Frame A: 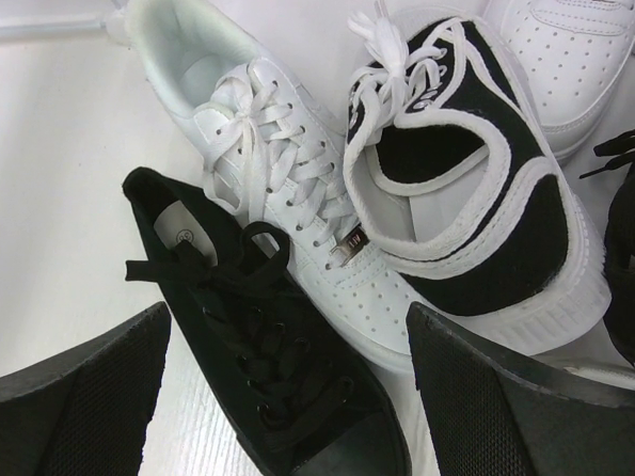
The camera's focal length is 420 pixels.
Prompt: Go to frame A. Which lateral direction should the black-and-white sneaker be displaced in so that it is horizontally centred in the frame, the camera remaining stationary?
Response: Left

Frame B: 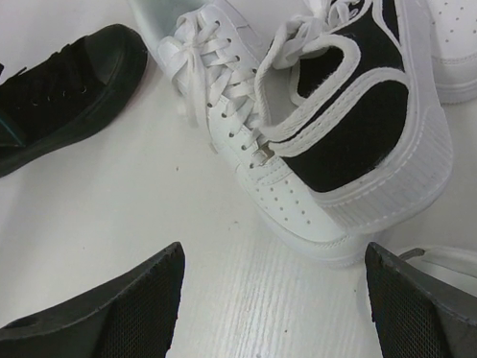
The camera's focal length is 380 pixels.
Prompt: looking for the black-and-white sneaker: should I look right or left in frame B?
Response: Right

